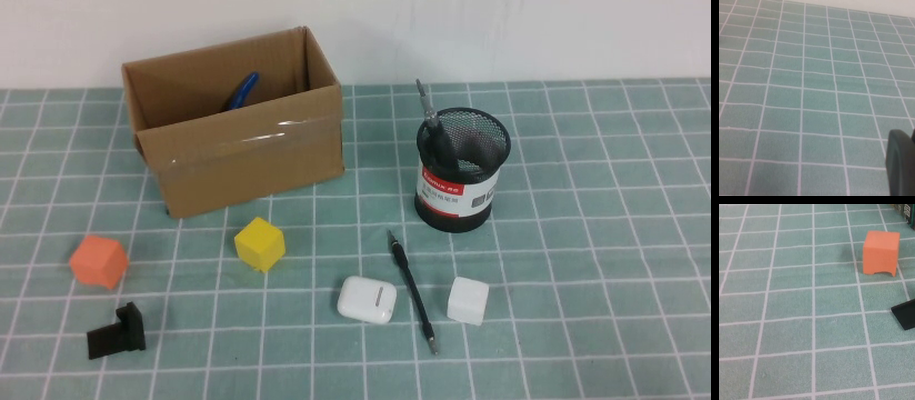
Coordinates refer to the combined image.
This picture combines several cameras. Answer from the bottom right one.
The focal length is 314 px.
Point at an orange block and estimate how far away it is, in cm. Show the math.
Location: (882, 252)
Opposite edges: (879, 272), (882, 231)
Apparent size = sqrt((882 - 879)**2 + (272 - 231)**2) = 41 px
Physical size ~ 4.6 cm
Depth = focal length * physical size / apparent size = 314 * 4.6 / 41 = 35.2 cm
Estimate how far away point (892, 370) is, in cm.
26.0
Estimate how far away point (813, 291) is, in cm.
33.4
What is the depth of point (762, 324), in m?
0.301
